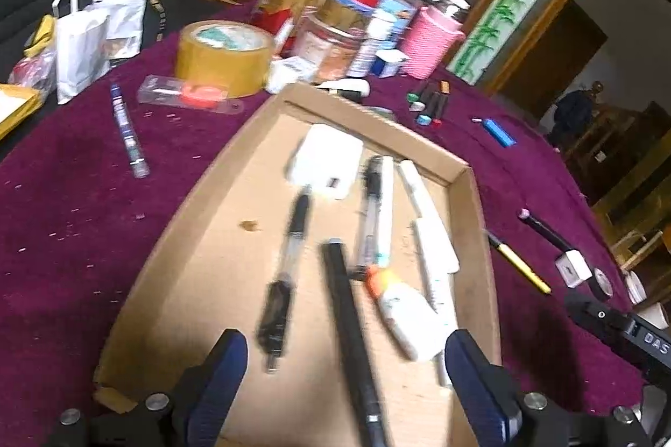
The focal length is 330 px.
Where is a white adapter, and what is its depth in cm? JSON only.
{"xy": [327, 157], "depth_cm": 25.2}
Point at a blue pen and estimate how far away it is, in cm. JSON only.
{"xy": [128, 130], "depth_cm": 20.8}
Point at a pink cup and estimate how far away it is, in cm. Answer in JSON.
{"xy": [429, 39], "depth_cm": 49.6}
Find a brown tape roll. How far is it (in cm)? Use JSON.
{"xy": [225, 55], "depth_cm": 25.9}
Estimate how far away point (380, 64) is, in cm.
47.5
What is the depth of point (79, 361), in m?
0.122
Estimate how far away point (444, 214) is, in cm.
32.0
